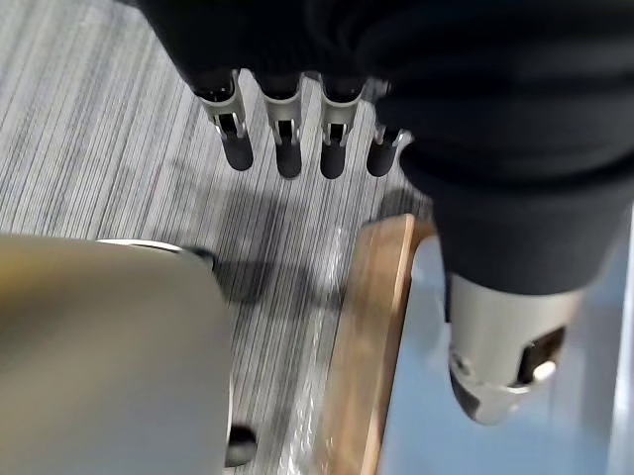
Find the depth of the point at <371, 337>. (in inches) Tell me briefly.
Estimated at 22.0 inches.
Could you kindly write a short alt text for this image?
Robotic hand with black-tipped fingers above a grey streaked surface and a wood-edged object.
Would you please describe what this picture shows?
A black and silver robotic hand reaches over a grey streaked surface, with a wood-edged object holding a pale blue panel on the right and a blurry, smooth beige-grey object at the lower left.
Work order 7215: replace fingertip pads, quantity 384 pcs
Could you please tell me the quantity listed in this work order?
384 pcs
Distance between the point at <371, 337> and the spot at <242, 214> please
(in inches) Answer in a sentence.
It's about 13.2 inches.
What's farther from the viewpoint: the spot at <409, 207> or the spot at <242, 214>? Tell me briefly.
The spot at <409, 207>, I'd say.
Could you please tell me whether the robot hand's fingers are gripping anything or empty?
Empty, not gripping anything
